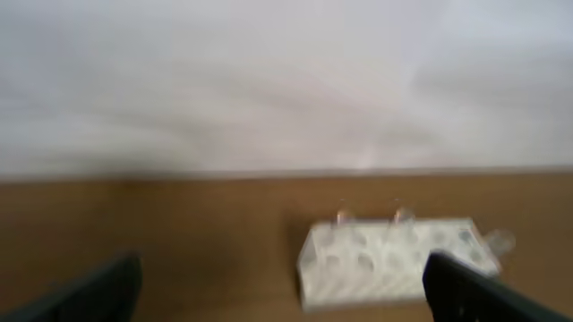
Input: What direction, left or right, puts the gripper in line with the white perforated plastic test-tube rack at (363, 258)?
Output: Right.
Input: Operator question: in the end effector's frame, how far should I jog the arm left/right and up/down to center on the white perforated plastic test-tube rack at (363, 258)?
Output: Right 7.6 cm, down 13.7 cm.
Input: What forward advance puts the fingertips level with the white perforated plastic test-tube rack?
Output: 14.4 cm.
